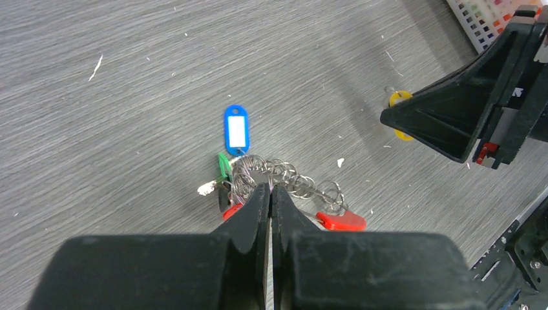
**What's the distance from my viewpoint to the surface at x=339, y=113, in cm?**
30.3 centimetres from the camera.

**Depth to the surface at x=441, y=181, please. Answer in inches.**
The surface at x=441, y=181 sits about 13.1 inches away.

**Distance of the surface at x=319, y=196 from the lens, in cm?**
It's 27.9 centimetres away.

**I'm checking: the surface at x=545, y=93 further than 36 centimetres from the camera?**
No

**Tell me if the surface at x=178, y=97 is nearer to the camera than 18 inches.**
Yes

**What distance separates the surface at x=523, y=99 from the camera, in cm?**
Estimated at 17.8 centimetres.

